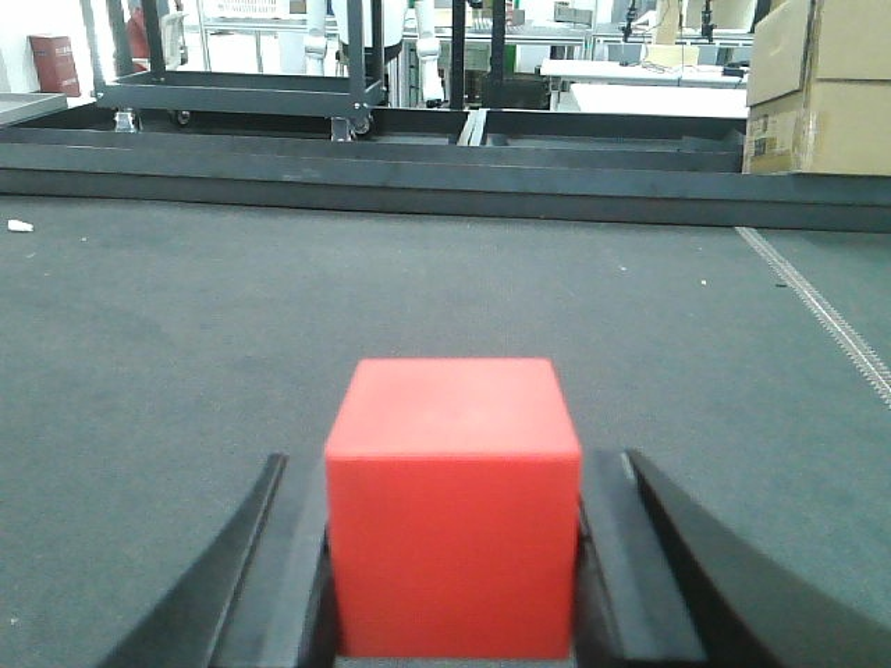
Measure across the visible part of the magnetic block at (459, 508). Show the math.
Actual span ≈ 3.3 cm
Edges: (327, 508), (579, 508)
Span in the image = 579 - 327 = 252 px
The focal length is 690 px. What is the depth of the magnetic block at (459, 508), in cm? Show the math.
Depth = focal length × actual span / span in the image = 690 × 3.3 / 252 = 9.0 cm
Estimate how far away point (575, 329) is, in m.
0.707
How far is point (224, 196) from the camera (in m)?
1.044
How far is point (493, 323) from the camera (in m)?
0.714
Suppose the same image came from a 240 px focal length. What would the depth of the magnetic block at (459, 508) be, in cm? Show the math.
Depth = focal length × actual span / span in the image = 240 × 3.3 / 252 = 3.1 cm
